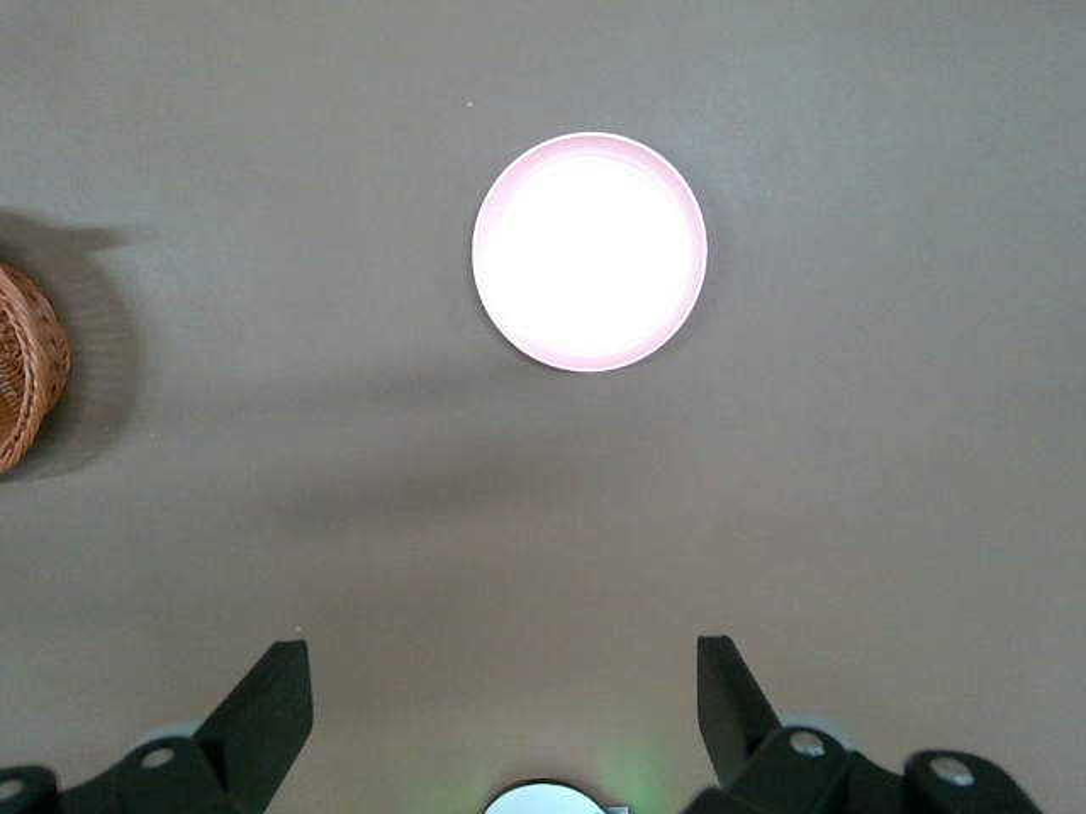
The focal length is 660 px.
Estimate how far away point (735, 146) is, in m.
0.55
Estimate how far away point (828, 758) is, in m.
0.10
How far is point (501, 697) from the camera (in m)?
0.67
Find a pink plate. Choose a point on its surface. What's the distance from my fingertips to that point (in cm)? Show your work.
Where the fingertips would meet: pixel (503, 648), depth ≈ 16.4 cm
Pink plate: pixel (587, 253), depth ≈ 56.0 cm
Forward = object depth - fingertip depth = 56.0 - 16.4 = 39.6 cm
Right of the fingertips ≈ 4.6 cm
Down from the fingertips ≈ -19.3 cm
Straight-line distance = √(forward² + right² + down²) = √(39.6² + 4.6² + (-19.3)²) = 44.3 cm
